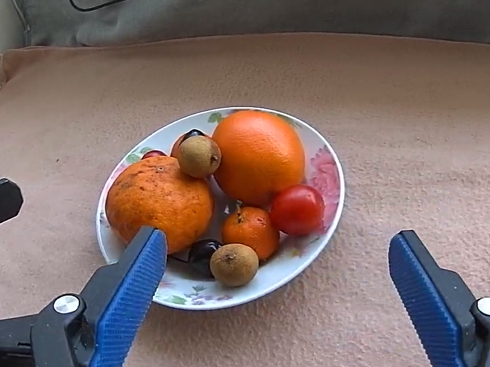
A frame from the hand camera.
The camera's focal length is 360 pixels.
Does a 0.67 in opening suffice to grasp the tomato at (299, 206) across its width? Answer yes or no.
no

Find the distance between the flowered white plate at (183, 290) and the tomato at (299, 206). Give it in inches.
3.4 in

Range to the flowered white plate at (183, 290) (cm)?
19.6 cm

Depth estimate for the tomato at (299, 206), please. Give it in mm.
206 mm

